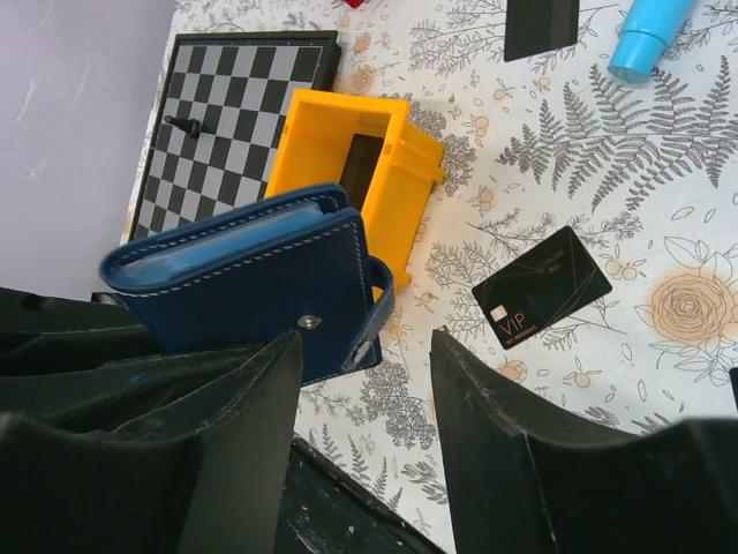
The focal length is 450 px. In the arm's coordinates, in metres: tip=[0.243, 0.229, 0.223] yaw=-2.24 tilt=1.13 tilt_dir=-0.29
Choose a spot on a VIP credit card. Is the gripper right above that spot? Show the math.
VIP credit card: at (555, 279)
Spot straight below the gripper: (552, 341)
Offset right in the picture ≈ 0.004 m
Offset up in the picture ≈ 0.043 m
Picture right, in the arm's axes = (cos(yaw), sin(yaw)) = (cos(-2.24), sin(-2.24)) = (-0.620, -0.784)
Picture up, in the arm's axes = (-sin(yaw), cos(yaw)) = (0.784, -0.620)
Move = offset right × picture right + offset up × picture up = 0.004 × (-0.620, -0.784) + 0.043 × (0.784, -0.620) = (0.031, -0.030) m
Goal = tip + move = (0.243, 0.229) + (0.031, -0.030) = (0.274, 0.199) m
Distance to move = √(0.031² + (-0.030)²) = 0.043 m
Lined up (within 0.02 m)? 0.043 ≥ 0.02, so no
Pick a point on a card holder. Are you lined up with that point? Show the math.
Card holder: at (262, 270)
Spot straight below the gripper: (552, 341)
Offset right in the picture ≈ -0.015 m
Offset up in the picture ≈ 0.022 m
Picture right, in the arm's axes = (cos(yaw), sin(yaw)) = (cos(-2.24), sin(-2.24)) = (-0.620, -0.784)
Picture up, in the arm's axes = (-sin(yaw), cos(yaw)) = (0.784, -0.620)
Move = offset right × picture right + offset up × picture up = -0.015 × (-0.620, -0.784) + 0.022 × (0.784, -0.620) = (0.027, -0.002) m
Goal = tip + move = (0.243, 0.229) + (0.027, -0.002) = (0.270, 0.227) m
Distance to move = √(0.027² + (-0.002)²) = 0.027 m
Lined up (within 0.02 m)? 0.027 ≥ 0.02, so no
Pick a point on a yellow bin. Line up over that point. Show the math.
Yellow bin: at (324, 121)
Spot straight below the gripper: (552, 341)
Offset right in the picture ≈ -0.166 m
Offset up in the picture ≈ 0.189 m
Picture right, in the arm's axes = (cos(yaw), sin(yaw)) = (cos(-2.24), sin(-2.24)) = (-0.620, -0.784)
Picture up, in the arm's axes = (-sin(yaw), cos(yaw)) = (0.784, -0.620)
Move = offset right × picture right + offset up × picture up = -0.166 × (-0.620, -0.784) + 0.189 × (0.784, -0.620) = (0.251, 0.013) m
Goal = tip + move = (0.243, 0.229) + (0.251, 0.013) = (0.494, 0.242) m
Distance to move = √(0.251² + 0.013²) = 0.251 m
Lined up to begin with (within 0.02 m)? 0.251 ≥ 0.02, so no
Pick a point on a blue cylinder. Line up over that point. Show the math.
Blue cylinder: at (652, 25)
Spot straight below the gripper: (552, 341)
Offset right in the picture ≈ 0.076 m
Offset up in the picture ≈ 0.184 m
Picture right, in the arm's axes = (cos(yaw), sin(yaw)) = (cos(-2.24), sin(-2.24)) = (-0.620, -0.784)
Picture up, in the arm's axes = (-sin(yaw), cos(yaw)) = (0.784, -0.620)
Move = offset right × picture right + offset up × picture up = 0.076 × (-0.620, -0.784) + 0.184 × (0.784, -0.620) = (0.097, -0.174) m
Goal = tip + move = (0.243, 0.229) + (0.097, -0.174) = (0.340, 0.055) m
Distance to move = √(0.097² + (-0.174)²) = 0.199 m
Lined up to begin with (within 0.02 m)? 0.199 ≥ 0.02, so no
